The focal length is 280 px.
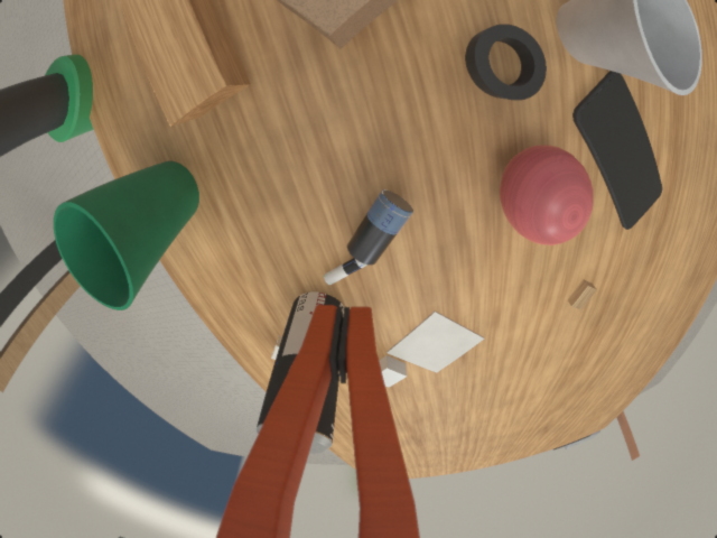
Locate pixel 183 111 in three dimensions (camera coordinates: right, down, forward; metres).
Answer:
(-0.106, -0.095, 0.126)

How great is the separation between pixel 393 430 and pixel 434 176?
0.542ft

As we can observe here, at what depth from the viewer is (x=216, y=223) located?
0.214m

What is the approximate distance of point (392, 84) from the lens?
14.8 centimetres

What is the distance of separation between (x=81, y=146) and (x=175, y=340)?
1669mm

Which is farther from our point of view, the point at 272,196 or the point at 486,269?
the point at 486,269

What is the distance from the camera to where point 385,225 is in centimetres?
18.1

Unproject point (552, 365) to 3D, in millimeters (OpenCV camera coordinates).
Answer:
(286, 143, 322)

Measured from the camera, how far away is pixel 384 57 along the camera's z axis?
0.137 metres

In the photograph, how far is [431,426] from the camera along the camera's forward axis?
437 millimetres

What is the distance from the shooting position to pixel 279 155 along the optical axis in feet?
0.589

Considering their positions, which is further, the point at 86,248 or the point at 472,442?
the point at 472,442

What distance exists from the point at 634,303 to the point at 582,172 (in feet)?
0.987

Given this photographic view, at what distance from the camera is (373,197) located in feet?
0.644

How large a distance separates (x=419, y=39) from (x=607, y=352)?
19.61 inches

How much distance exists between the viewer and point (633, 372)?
365mm

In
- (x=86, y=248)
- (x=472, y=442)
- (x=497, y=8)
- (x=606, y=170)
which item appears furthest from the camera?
(x=472, y=442)
